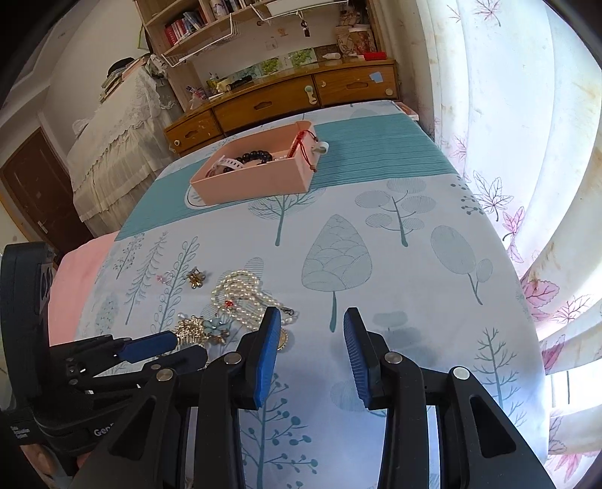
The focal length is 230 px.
When you look at this picture and think about how far things are from the camera, which would you say is nearer, the surface at <489, 134> or the surface at <209, 386>? Answer: surface at <209, 386>
Give the depth of the surface at <324, 349> relative to the camera. I need it in cm. Answer: 15.3
Find the depth of the surface at <234, 198>. I need it in cm. Answer: 30.0
From where this photo was taken, how far away is the surface at <226, 179>, in cm? Answer: 27.3
Is the surface at <136, 334> out past 10 centimetres from the camera? Answer: yes
what is distance of the surface at <243, 175> to the camera
I need it in cm. Answer: 26.2
Please determine how far apart the surface at <226, 179> and the surface at <136, 334> are. I need it in cm. Answer: 22.8
